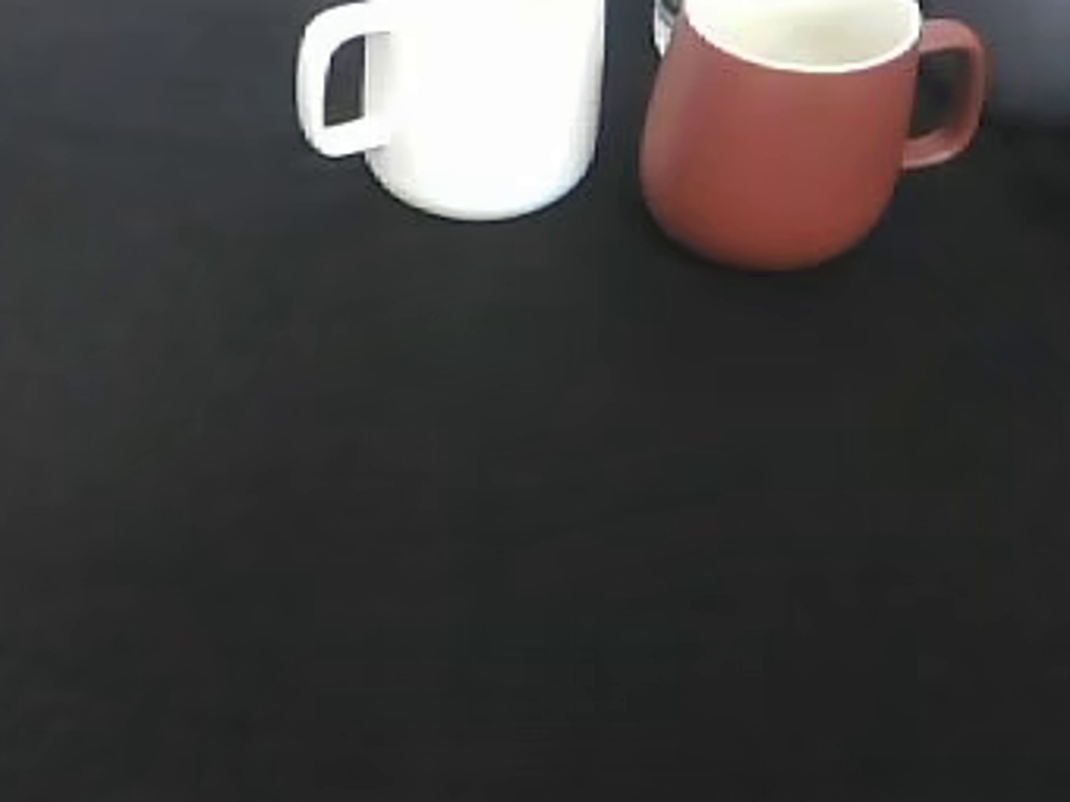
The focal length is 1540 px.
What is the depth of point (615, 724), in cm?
40.4
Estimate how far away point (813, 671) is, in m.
0.416
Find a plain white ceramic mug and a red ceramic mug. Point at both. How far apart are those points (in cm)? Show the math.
Plain white ceramic mug: at (479, 26), depth: about 54.5 cm
Red ceramic mug: at (778, 146), depth: about 51.0 cm
Offset across the image: about 10.7 cm
Depth offset = 54.5 - 51.0 = 3.5 cm
Total distance = sqrt(offset across the image^2 + depth offset^2) = sqrt(10.7^2 + 3.5^2) = 11.3 cm
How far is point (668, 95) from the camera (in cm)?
53.0
